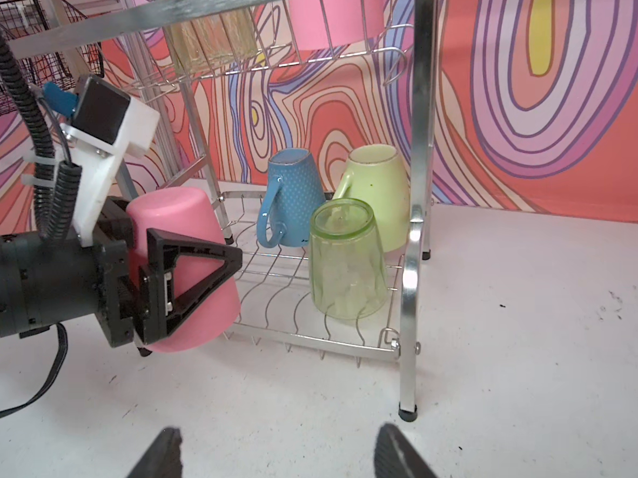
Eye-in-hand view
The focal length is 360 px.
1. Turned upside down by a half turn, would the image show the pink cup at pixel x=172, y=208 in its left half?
no
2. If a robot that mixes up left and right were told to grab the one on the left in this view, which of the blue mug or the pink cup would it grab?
the blue mug
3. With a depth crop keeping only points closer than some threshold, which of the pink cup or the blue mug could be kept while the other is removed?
the pink cup
